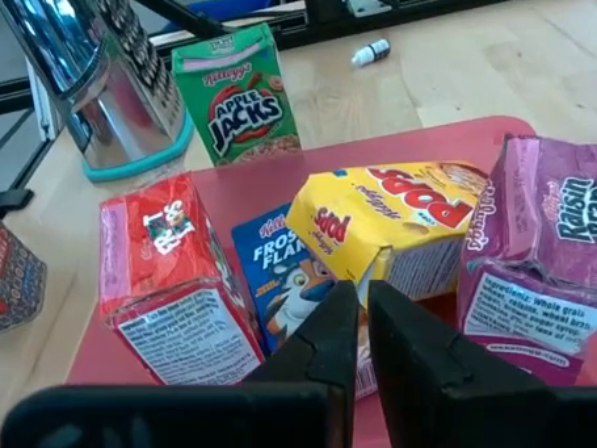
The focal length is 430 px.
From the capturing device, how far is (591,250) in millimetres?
120

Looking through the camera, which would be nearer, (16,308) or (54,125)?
(16,308)

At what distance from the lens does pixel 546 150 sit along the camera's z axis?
14.9cm

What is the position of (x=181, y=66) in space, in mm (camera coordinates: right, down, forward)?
(-79, -107, 293)

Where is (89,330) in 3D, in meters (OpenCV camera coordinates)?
(-0.141, 0.072, 0.293)

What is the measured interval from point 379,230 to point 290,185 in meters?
0.13

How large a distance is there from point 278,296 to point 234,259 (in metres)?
0.09

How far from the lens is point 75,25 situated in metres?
0.36

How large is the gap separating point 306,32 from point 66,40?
30.0 centimetres

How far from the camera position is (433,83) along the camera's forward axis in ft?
1.42

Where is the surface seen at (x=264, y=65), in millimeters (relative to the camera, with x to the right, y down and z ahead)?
(-24, -112, 301)

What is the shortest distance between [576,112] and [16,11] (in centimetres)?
47.0

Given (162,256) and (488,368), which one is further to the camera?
(162,256)

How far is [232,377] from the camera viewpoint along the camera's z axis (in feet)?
0.58

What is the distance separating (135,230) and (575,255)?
152mm

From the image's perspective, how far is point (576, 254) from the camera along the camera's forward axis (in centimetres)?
11.9

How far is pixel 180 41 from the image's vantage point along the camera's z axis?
0.61m

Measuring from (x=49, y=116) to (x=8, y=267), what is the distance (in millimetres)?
294

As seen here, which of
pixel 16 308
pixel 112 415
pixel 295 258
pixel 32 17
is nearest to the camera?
pixel 112 415

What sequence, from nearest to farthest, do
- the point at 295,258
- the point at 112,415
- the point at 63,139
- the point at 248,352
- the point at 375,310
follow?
the point at 112,415
the point at 375,310
the point at 248,352
the point at 295,258
the point at 63,139

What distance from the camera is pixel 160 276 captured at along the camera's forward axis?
14.9cm

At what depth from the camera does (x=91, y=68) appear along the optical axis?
382mm

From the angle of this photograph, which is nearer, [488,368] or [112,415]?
[112,415]
